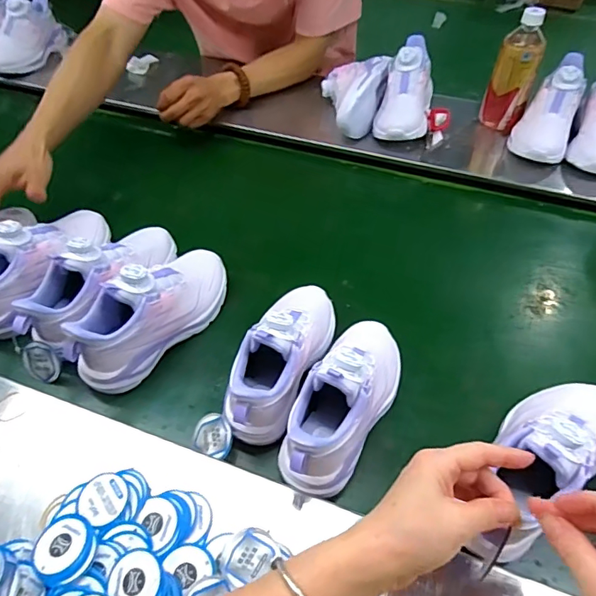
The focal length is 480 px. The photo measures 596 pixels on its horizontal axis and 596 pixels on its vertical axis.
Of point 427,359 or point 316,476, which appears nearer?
point 316,476

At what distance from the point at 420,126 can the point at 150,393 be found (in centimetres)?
58.4

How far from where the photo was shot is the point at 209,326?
61.8cm

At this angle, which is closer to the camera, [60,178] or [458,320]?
[458,320]

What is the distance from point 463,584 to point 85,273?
18.99 inches

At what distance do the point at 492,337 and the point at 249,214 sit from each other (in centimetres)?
40.7

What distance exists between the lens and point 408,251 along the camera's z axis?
28.42 inches

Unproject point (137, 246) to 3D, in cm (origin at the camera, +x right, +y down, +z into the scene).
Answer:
(-20.7, -6.7, 62.0)

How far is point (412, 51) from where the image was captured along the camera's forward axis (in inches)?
30.93

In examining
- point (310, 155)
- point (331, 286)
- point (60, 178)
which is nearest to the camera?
point (331, 286)

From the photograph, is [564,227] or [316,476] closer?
[316,476]

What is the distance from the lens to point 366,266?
69.3 cm

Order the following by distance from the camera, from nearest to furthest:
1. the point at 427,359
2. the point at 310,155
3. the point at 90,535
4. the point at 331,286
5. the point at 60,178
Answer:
the point at 90,535 < the point at 427,359 < the point at 331,286 < the point at 60,178 < the point at 310,155

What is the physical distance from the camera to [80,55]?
0.686 meters

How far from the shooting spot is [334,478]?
45.5 cm

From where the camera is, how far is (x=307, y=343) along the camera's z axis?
514 millimetres

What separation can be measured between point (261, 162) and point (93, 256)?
358 mm

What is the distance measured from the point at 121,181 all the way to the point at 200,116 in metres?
0.172

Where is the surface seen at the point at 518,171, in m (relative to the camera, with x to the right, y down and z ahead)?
(0.357, -0.205, 0.778)

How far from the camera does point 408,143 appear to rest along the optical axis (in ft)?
2.686

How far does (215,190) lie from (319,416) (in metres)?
0.465

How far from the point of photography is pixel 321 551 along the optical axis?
315mm

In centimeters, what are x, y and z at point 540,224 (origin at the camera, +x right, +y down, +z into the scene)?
(37.7, -11.5, 74.7)
